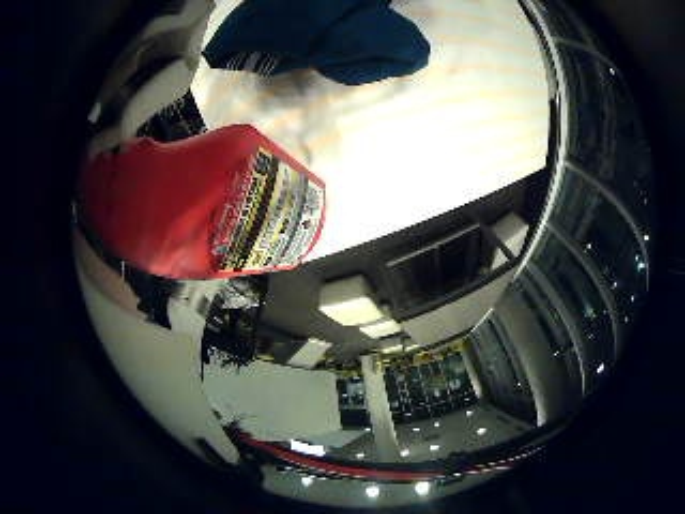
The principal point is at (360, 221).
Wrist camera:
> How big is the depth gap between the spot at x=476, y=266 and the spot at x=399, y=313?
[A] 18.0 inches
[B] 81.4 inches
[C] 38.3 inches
[C]
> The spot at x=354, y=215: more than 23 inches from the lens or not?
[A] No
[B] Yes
[A]
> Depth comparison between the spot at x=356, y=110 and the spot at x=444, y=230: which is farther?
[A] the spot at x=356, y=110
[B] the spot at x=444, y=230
[B]
